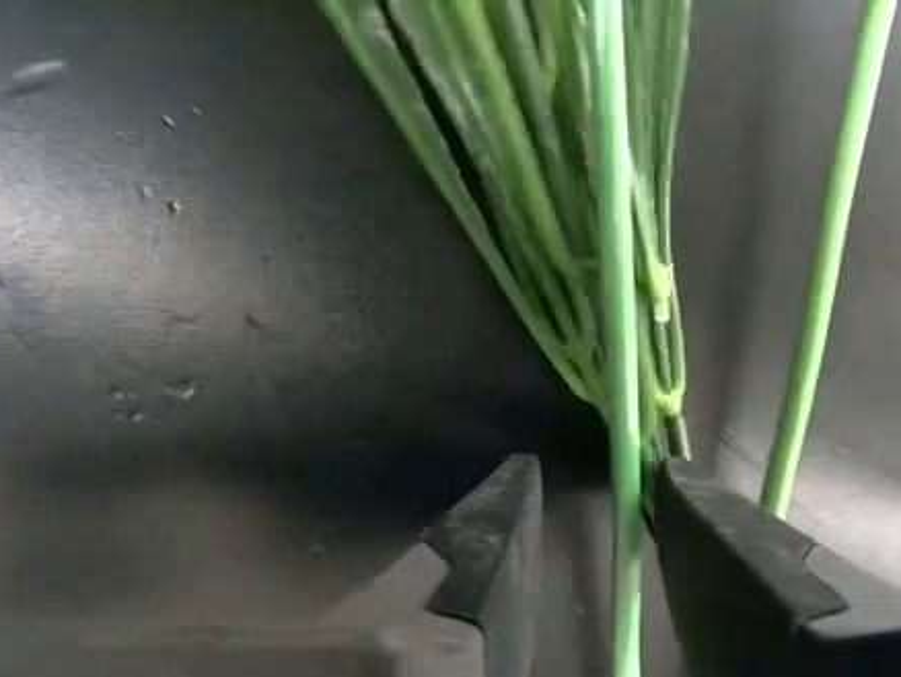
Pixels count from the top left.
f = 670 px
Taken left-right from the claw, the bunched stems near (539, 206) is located 11 millimetres left.
